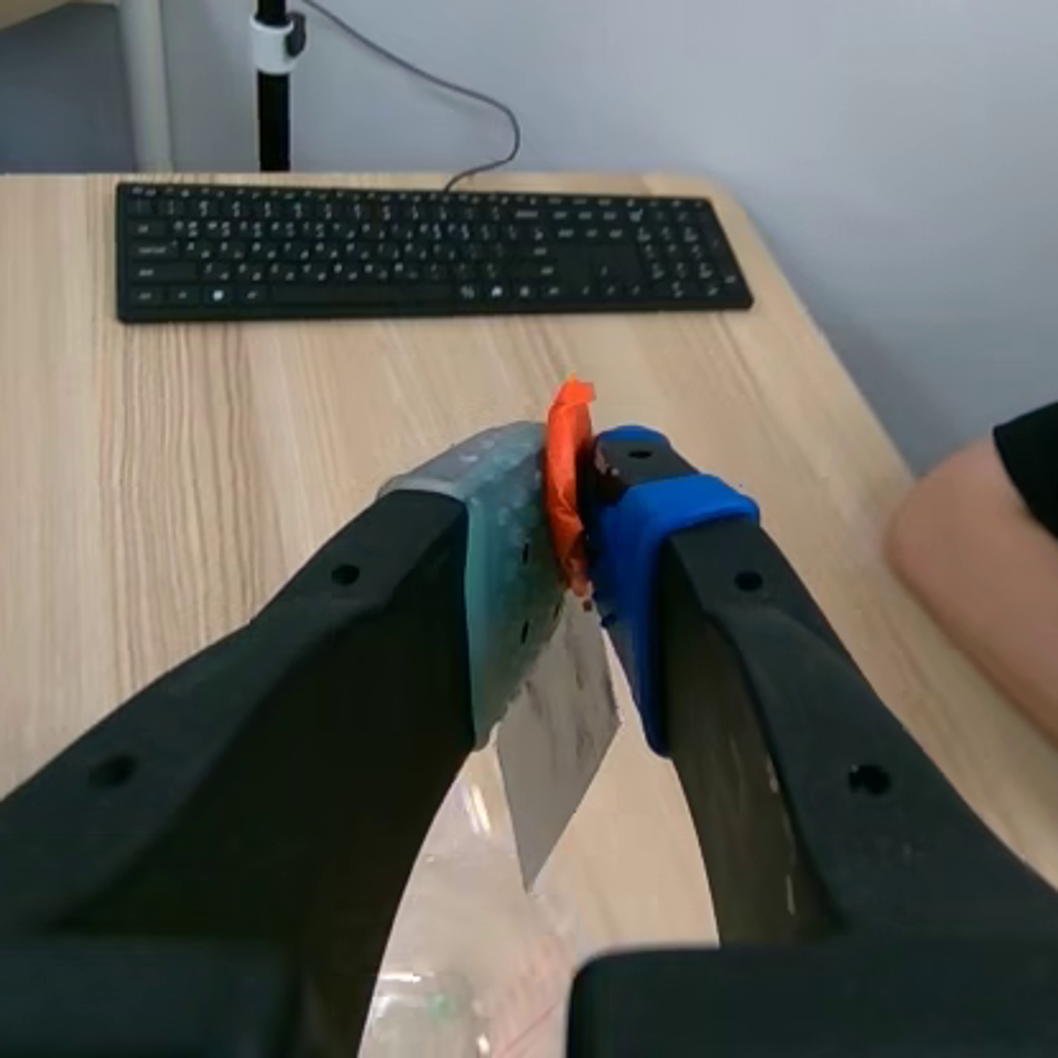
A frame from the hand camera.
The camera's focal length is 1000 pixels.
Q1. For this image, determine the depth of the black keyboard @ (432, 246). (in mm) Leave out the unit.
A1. 666

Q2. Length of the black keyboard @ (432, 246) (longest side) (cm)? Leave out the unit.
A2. 41

